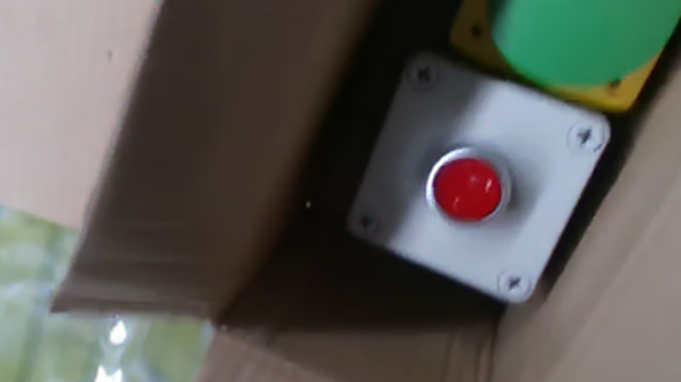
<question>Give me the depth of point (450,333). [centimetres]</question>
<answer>32.0 cm or so.</answer>
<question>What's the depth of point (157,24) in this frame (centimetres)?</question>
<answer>It's about 19.7 cm away.</answer>
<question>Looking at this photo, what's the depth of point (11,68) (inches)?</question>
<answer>Looks like 16.4 in.</answer>
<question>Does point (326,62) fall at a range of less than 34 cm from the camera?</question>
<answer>Yes.</answer>
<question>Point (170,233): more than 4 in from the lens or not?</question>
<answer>Yes.</answer>
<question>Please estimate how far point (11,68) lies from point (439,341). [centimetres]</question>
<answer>roughly 25.9 cm</answer>
